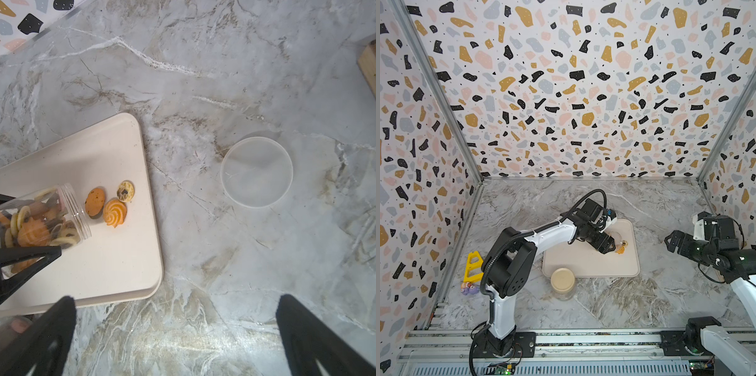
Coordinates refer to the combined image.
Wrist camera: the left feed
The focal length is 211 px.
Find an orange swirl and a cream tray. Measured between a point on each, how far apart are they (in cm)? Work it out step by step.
Orange swirl: pixel (115, 212), depth ≈ 32.0 cm
Cream tray: pixel (109, 267), depth ≈ 32.6 cm
Gap across the image ≈ 8.0 cm
Depth gap = 32.6 - 32.0 = 0.6 cm
Total distance = sqrt(gap across the image^2 + depth gap^2) = sqrt(8.0^2 + 0.6^2) = 8.0 cm
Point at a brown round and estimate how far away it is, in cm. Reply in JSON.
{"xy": [94, 201], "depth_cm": 34.3}
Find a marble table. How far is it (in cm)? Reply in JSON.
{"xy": [206, 81], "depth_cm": 31.4}
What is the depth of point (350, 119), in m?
0.24
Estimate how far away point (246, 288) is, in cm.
25.8
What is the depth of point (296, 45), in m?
0.28
